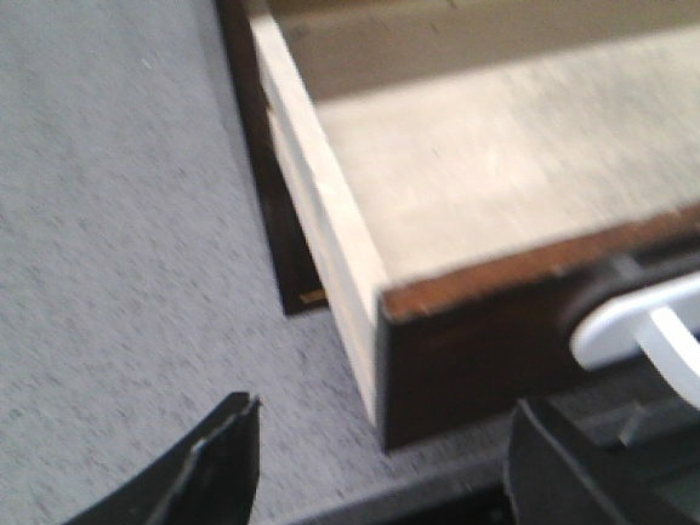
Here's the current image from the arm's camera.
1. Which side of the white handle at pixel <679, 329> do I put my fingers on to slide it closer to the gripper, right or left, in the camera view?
right
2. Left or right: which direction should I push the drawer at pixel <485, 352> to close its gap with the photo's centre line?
left
